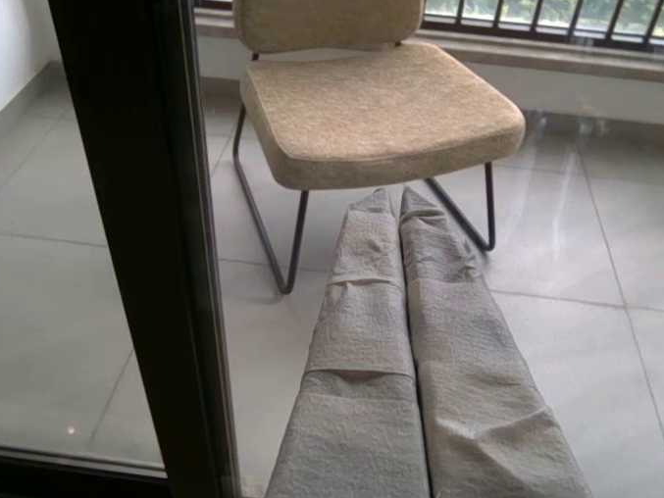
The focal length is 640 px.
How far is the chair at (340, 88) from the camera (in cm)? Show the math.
Physical size ≈ 65.4 cm
Edge pixels: (241, 89), (495, 87)
Size in the image = √((495 - 241)² + (89 - 87)²) = 254 px
Distance from the camera = focal length × physical size / size in the image = 640 × 65.4 / 254 = 164.8 cm
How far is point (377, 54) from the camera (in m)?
1.81
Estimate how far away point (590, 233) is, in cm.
186.3
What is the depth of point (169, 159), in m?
0.57
